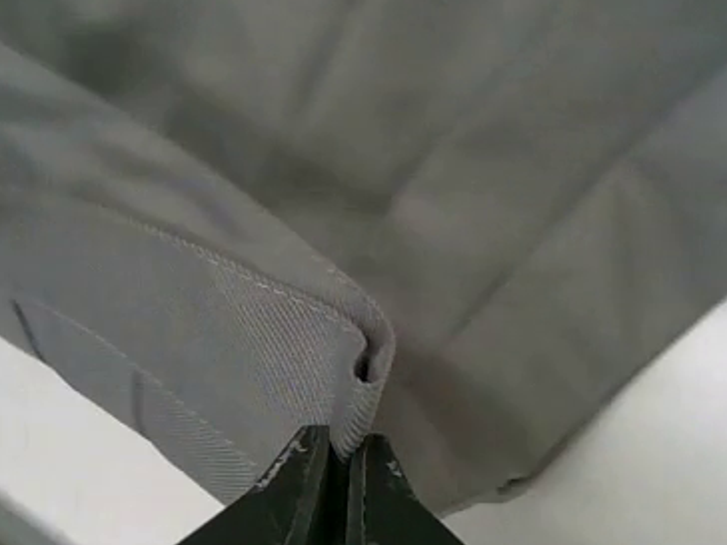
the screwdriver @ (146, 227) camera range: screwdriver not visible
more distant of the point at (88, 458) / the clothing @ (336, 112): the point at (88, 458)
